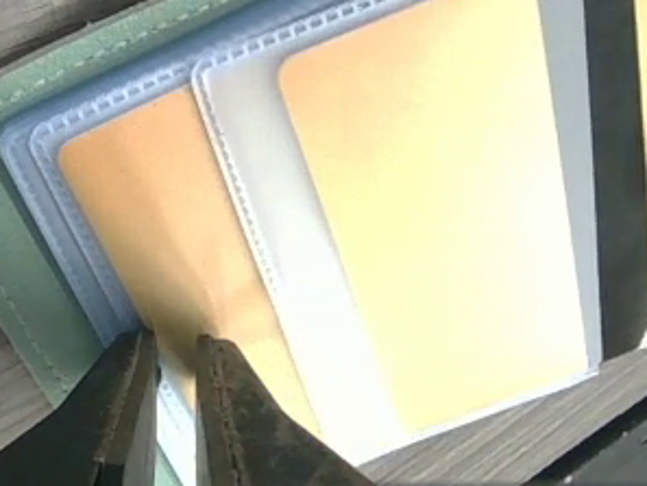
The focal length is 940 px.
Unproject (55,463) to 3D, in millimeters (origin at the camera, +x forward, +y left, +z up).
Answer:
(88, 26, -21)

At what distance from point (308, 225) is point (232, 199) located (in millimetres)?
13

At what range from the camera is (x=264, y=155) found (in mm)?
132

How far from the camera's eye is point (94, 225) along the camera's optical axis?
0.129 metres

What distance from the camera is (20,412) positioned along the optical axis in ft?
0.472

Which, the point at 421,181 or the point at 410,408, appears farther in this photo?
the point at 410,408

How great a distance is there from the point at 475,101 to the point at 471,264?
2.8 centimetres

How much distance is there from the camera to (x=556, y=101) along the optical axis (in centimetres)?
14.1

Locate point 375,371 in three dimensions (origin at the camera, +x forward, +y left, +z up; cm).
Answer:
(16.1, -0.8, -2.1)

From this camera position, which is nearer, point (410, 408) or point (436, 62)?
point (436, 62)

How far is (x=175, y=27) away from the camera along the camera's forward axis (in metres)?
0.124

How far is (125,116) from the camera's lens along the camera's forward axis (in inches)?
4.80

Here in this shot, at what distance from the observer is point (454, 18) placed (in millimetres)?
130

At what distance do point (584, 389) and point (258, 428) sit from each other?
0.575 ft

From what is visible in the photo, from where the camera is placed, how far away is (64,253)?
12.9 cm

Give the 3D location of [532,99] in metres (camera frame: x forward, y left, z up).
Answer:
(0.140, -0.029, 0.021)

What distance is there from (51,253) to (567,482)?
191 millimetres

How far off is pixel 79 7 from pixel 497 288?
0.080 meters

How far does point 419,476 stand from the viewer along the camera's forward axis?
0.226 metres

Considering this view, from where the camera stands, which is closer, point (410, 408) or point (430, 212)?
point (430, 212)

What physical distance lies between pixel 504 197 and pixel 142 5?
0.062 metres
